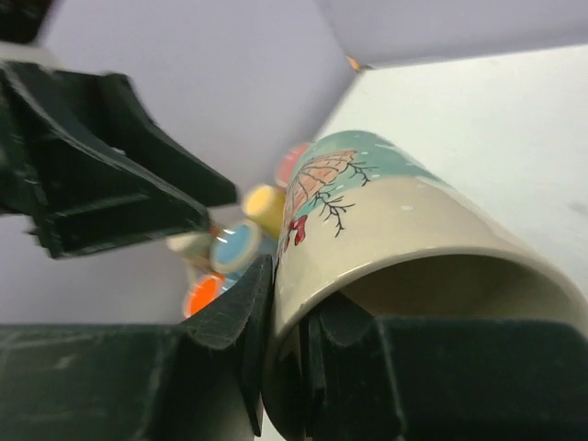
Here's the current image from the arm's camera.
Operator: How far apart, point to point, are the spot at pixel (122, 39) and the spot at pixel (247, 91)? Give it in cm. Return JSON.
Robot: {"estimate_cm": 22.7}
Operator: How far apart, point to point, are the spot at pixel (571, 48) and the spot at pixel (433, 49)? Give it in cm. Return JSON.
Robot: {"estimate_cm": 22.5}
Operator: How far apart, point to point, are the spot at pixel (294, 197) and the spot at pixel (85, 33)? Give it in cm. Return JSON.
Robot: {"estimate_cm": 53.9}
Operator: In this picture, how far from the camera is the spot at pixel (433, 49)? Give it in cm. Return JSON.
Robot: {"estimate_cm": 66.8}
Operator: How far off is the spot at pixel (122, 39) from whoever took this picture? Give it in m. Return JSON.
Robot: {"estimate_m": 0.551}
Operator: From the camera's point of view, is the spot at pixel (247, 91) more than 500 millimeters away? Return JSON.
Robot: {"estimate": true}
